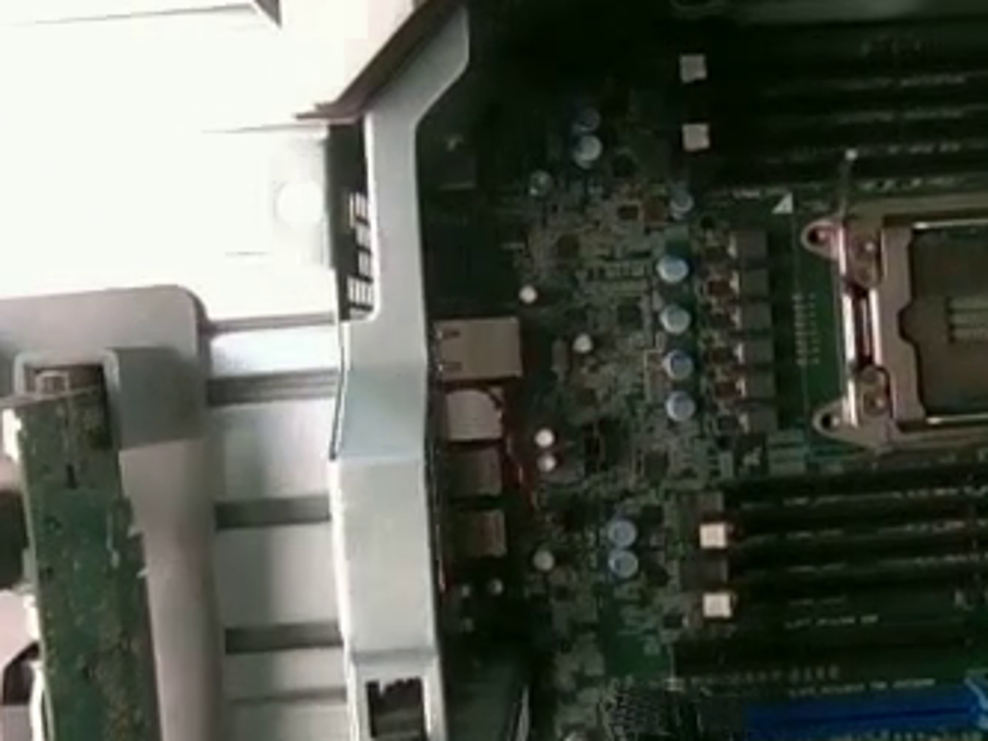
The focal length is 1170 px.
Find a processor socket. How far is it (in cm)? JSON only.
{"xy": [977, 300], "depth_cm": 35.2}
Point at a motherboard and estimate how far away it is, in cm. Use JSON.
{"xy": [939, 428], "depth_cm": 35.2}
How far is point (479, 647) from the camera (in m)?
0.337
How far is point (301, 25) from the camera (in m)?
0.209
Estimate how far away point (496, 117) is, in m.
0.355
